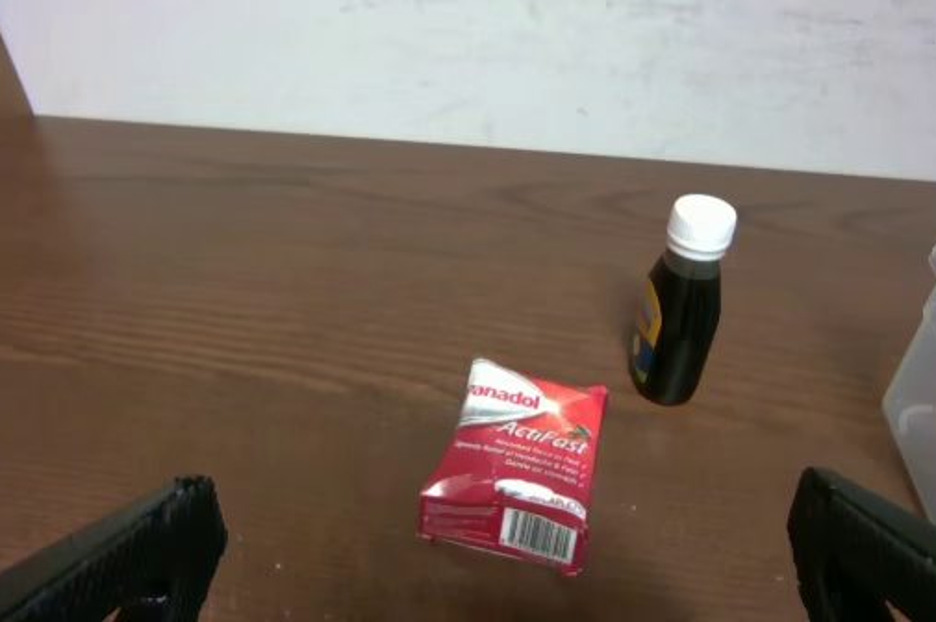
lateral correction for the bottle ... right
the bottle offset from the jaw tips along pointing direction ... 7.3 inches
side offset from the jaws to the red Panadol packet ... right by 0.3 inches
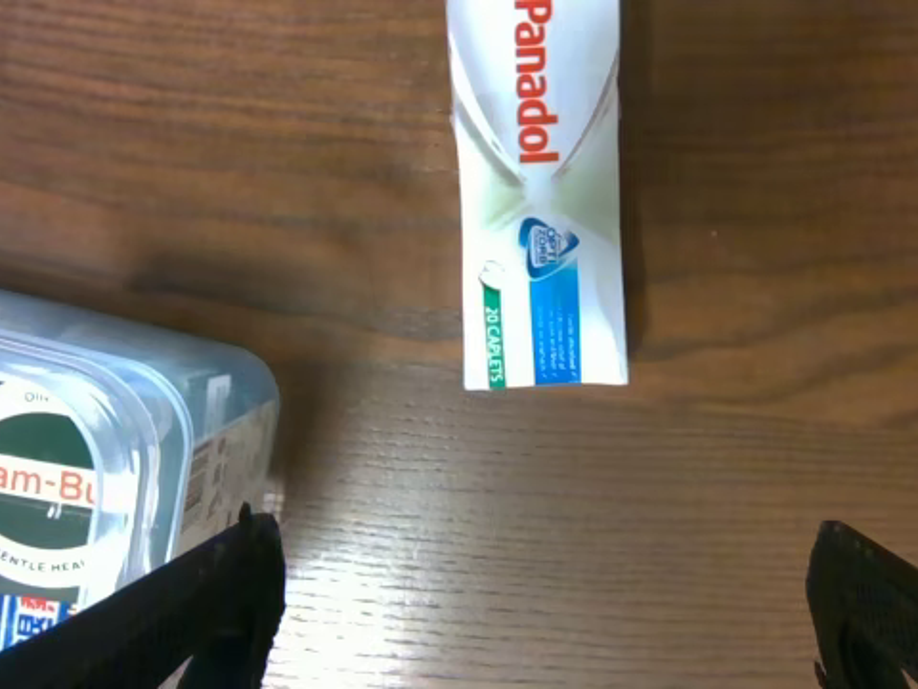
lateral correction for the container at 111,414 ... left
the container at 111,414 offset from the jaw tips along pointing direction ... 2.4 inches
